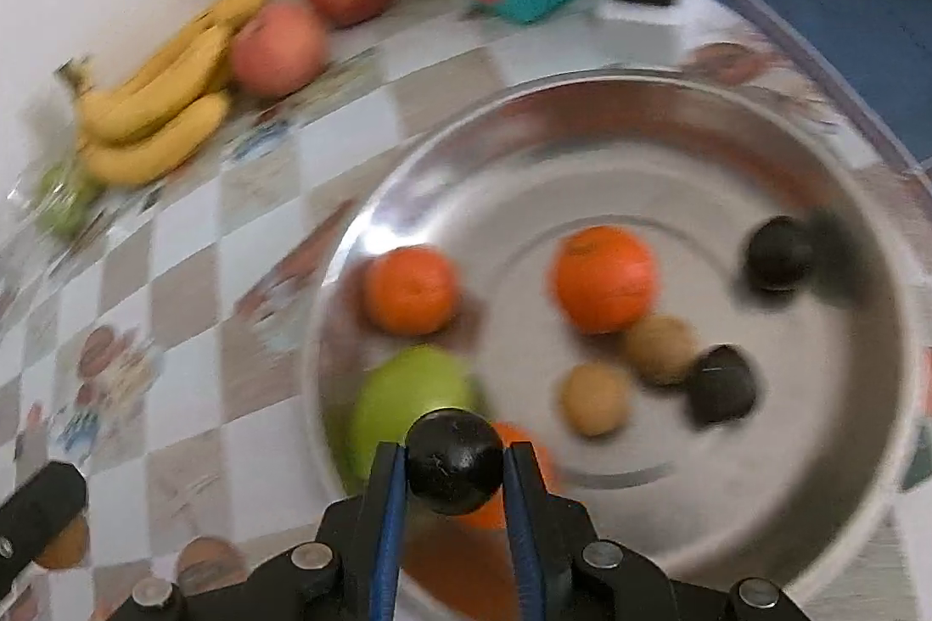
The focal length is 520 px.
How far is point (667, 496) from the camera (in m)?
0.163
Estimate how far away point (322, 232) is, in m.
0.272
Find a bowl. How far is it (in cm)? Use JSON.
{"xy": [620, 98], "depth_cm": 20.9}
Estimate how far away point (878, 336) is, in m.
0.134
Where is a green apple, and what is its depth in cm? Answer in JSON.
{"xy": [404, 400], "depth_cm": 17.9}
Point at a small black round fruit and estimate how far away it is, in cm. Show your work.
Location: (454, 462)
Edges: (451, 409), (458, 517)
Apparent span = sqrt((458 - 451)^2 + (517 - 409)^2) = 108 px
Real span ≈ 2.6 cm
Distance from the camera = focal length * real span / apparent span = 520 * 2.6 / 108 = 12.5 cm
